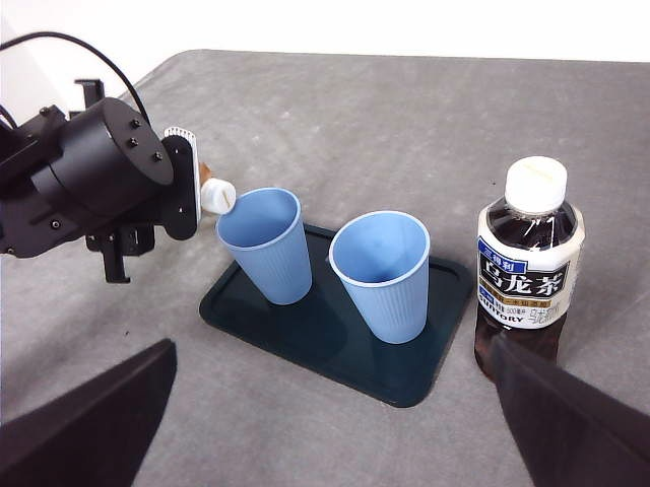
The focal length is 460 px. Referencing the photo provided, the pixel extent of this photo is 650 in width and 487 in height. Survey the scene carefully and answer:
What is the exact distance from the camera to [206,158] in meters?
0.711

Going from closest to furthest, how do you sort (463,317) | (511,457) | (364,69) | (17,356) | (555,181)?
(555,181) < (511,457) < (463,317) < (17,356) < (364,69)

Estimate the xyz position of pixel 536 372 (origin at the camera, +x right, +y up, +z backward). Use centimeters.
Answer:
(4.3, -2.8, -9.8)

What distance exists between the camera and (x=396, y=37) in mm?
779

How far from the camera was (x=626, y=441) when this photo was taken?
73 mm

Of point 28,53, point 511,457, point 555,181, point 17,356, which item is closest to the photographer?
point 555,181

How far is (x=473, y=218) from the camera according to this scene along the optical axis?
0.513m

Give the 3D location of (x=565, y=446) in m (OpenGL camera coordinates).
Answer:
(0.045, -0.040, -0.089)

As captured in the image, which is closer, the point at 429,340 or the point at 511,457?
the point at 511,457

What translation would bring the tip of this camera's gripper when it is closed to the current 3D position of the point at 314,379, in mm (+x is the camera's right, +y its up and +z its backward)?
(-18, -98, -300)

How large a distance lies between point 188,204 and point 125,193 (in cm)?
5.3

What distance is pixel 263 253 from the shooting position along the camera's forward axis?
1.346 feet

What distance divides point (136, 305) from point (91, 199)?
0.902ft

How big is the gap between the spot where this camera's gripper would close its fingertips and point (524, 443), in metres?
0.049

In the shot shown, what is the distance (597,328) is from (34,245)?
44.3 cm

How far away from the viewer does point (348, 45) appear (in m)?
0.831

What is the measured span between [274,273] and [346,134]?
31.5 cm

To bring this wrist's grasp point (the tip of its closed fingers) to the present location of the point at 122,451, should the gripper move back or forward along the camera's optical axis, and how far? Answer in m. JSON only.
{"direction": "back", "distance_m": 0.026}

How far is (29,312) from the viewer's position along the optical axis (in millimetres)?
564

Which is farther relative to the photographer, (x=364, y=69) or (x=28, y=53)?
(x=28, y=53)

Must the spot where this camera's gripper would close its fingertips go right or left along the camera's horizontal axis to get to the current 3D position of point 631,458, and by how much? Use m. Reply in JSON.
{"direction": "right", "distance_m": 0.046}

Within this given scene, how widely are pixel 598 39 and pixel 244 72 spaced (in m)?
0.594

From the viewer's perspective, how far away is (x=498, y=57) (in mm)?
727

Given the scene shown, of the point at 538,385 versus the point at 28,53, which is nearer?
the point at 538,385

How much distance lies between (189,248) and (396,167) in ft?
0.939

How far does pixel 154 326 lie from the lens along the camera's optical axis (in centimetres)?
50.7

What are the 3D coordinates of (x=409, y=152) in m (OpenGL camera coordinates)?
(0.103, 0.121, -0.616)
